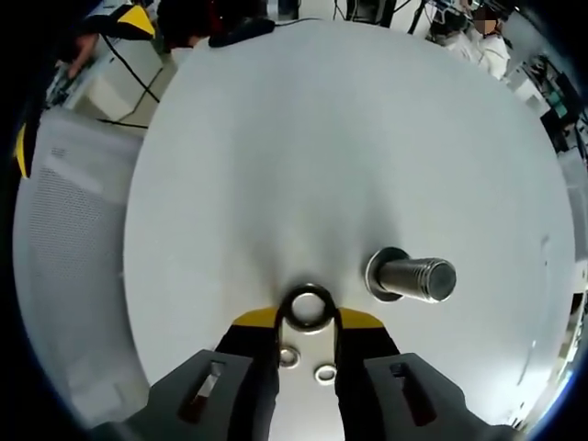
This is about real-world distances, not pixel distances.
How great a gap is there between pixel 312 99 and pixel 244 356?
0.196 meters

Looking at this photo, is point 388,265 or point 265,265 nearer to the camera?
point 388,265

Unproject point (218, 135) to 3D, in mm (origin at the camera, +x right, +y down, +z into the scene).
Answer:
(-74, -81, 151)

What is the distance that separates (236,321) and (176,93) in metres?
0.268

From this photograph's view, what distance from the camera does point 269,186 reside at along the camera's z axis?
13.9 cm

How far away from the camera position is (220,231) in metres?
0.134

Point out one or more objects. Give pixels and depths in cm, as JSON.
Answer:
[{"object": "large grey washer", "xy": [309, 290], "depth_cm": 12.4}, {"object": "upright bolt", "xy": [415, 277], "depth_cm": 7.0}]

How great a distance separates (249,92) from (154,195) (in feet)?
0.450

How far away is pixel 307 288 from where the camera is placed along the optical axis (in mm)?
125

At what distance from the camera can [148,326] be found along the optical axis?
0.391ft

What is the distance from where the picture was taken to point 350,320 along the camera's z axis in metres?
0.090

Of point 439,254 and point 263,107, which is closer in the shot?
point 439,254

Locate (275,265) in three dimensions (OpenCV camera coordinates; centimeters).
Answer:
(-1.7, 2.7, 12.9)

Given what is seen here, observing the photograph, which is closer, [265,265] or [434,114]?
[265,265]

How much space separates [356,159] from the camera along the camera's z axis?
0.466ft

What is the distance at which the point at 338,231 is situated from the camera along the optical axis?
0.132 m

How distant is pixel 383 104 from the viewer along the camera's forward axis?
0.505 feet

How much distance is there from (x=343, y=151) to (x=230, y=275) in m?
0.126
